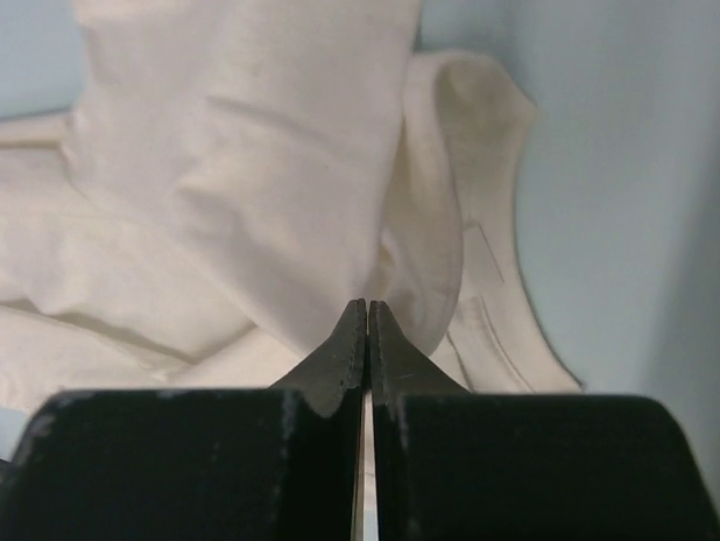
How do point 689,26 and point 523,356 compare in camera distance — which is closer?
point 689,26

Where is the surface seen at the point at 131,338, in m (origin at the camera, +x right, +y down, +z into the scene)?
(-0.157, 0.046, 0.309)

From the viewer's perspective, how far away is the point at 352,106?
208mm

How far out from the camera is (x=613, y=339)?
0.696 feet

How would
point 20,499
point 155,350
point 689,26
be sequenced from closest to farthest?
point 20,499, point 689,26, point 155,350

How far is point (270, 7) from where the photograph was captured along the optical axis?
0.199 m

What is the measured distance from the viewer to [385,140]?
0.669 feet

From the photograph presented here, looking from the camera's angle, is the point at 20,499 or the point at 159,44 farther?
the point at 159,44

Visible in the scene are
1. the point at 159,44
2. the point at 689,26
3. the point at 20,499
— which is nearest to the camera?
the point at 20,499

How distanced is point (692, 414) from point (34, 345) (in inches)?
16.08

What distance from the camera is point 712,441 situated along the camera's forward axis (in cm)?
21.6

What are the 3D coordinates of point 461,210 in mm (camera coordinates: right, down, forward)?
(48, -29, 211)

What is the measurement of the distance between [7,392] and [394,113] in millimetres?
348

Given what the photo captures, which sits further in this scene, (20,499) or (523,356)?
(523,356)

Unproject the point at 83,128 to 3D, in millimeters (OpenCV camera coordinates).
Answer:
(-164, -84, 266)

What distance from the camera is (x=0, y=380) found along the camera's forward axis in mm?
333

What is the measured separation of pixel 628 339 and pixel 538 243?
65 millimetres

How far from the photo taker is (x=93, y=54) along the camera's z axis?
245 mm

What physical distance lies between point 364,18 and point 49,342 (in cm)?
30.0

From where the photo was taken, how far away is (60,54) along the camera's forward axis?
0.841ft

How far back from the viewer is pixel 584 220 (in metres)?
0.195

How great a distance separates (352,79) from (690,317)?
18.7 centimetres

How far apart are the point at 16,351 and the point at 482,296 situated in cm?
32.4
